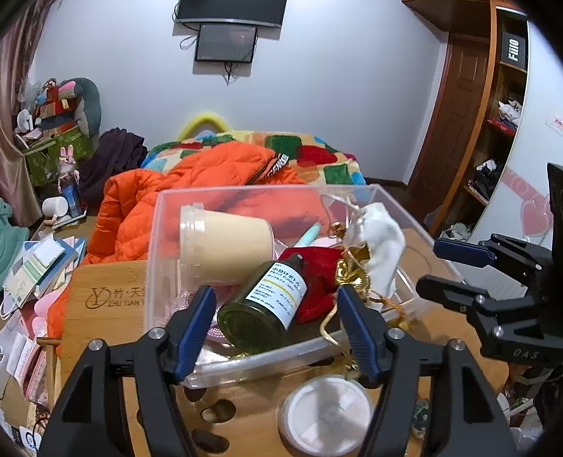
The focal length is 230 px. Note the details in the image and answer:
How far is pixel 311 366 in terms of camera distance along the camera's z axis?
0.162 metres

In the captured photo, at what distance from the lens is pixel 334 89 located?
5.090 feet

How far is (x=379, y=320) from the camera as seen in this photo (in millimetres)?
82

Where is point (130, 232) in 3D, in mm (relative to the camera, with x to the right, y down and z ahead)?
(-207, 4, 261)

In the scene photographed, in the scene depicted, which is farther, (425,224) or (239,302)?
(425,224)

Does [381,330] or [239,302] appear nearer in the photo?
[381,330]

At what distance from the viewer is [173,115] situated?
4.482 ft

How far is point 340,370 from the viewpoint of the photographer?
0.162m

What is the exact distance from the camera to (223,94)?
139.2 cm

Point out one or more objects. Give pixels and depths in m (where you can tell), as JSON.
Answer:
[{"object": "clear plastic bin", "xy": [159, 250]}, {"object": "red pouch", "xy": [318, 287], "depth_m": 0.154}, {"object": "white round lid", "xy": [327, 412], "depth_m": 0.110}, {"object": "gold pouch", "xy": [355, 269], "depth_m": 0.150}, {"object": "table", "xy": [104, 287], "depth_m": 0.170}, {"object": "cream cup", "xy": [222, 250], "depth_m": 0.138}]

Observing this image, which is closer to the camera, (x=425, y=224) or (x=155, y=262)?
(x=155, y=262)

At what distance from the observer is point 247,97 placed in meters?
1.455

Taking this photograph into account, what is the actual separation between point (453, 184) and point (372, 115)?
3.335ft

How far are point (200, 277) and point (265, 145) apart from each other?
34.27 inches

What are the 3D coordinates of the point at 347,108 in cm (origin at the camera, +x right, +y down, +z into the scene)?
(57.0, -102.5, 168.4)

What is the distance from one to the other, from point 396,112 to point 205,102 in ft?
5.657

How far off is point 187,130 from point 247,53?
70.7 centimetres

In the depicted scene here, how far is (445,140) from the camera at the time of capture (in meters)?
1.664
